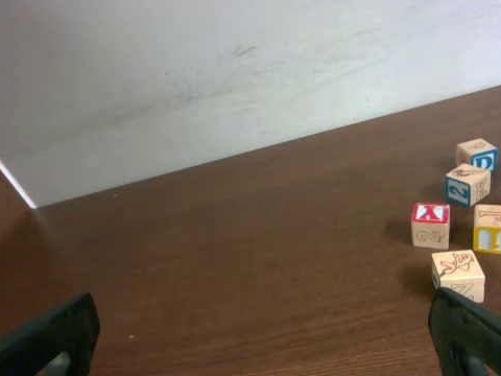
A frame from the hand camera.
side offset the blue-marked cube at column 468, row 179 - Right by 0.206 m.
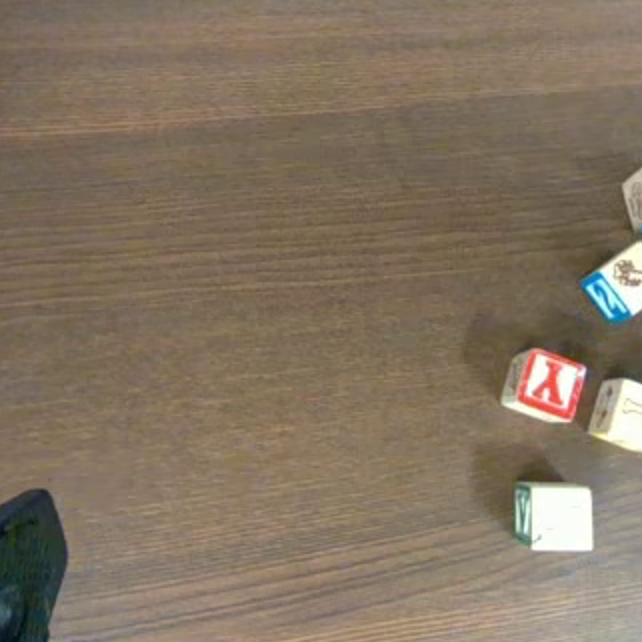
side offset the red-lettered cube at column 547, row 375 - Right by 0.082 m.
